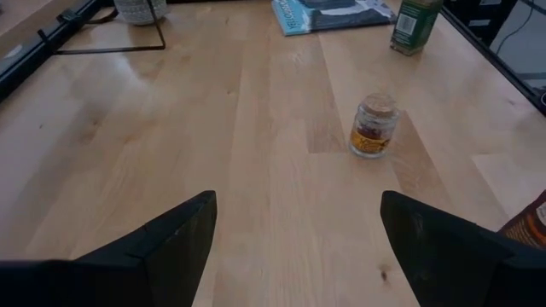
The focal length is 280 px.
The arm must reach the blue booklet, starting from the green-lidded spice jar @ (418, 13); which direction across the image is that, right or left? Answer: Left
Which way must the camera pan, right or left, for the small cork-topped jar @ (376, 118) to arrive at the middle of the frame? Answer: Right
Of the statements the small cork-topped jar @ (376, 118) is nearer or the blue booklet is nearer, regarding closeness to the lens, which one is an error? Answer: The blue booklet is nearer
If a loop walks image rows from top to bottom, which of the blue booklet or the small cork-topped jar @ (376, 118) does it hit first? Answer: The blue booklet
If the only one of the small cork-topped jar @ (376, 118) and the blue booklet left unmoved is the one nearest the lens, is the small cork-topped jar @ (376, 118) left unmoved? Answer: Yes
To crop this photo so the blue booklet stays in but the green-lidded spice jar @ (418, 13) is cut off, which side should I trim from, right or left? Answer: Right
